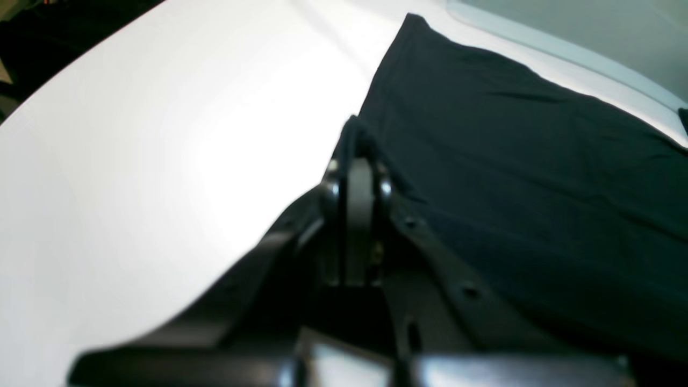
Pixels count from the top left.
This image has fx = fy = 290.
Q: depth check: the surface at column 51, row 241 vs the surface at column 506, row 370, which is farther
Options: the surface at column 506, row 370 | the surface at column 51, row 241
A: the surface at column 51, row 241
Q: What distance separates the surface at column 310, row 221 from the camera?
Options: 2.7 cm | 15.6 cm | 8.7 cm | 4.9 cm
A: 8.7 cm
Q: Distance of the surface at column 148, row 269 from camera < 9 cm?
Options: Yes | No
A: No
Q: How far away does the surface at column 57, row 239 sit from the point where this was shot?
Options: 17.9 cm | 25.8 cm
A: 17.9 cm
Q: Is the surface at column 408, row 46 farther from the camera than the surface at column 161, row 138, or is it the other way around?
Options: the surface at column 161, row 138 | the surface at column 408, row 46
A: the surface at column 408, row 46
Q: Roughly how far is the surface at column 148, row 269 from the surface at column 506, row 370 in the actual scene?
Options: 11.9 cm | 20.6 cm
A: 20.6 cm
